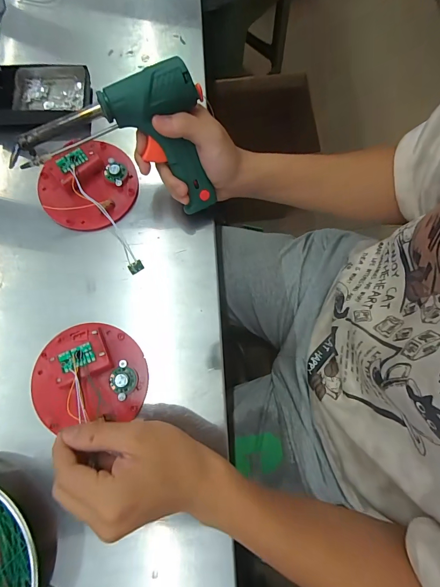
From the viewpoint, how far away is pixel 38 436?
31.0cm

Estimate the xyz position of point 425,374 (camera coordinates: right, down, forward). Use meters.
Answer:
(0.155, 0.062, 0.249)

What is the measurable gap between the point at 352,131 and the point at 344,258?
205.9 centimetres

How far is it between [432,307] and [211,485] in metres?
0.248

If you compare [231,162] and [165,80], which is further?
[231,162]

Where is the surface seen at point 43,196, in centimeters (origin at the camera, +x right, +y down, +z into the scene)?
(-22.5, -12.3, 37.4)

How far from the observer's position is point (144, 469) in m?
0.226

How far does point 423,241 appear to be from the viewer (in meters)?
0.315

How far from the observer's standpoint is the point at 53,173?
0.367 m

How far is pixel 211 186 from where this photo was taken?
351mm

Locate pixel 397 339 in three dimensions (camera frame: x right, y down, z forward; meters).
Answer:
(0.169, 0.045, 0.313)

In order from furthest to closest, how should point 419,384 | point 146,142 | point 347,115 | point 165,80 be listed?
point 347,115
point 146,142
point 165,80
point 419,384

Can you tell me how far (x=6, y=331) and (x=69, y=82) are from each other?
13.48 inches

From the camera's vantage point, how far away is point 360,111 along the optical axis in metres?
2.061

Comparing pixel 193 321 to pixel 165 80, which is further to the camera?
pixel 193 321

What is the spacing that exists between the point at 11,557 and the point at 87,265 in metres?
0.299

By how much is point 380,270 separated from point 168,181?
0.278 m

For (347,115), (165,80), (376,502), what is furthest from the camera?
(347,115)

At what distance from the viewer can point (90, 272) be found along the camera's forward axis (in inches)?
13.97

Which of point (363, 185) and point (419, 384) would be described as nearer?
point (419, 384)

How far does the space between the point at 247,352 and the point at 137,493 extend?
2.305 ft

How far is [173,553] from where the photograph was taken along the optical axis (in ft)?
0.976

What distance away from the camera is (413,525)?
0.271 meters
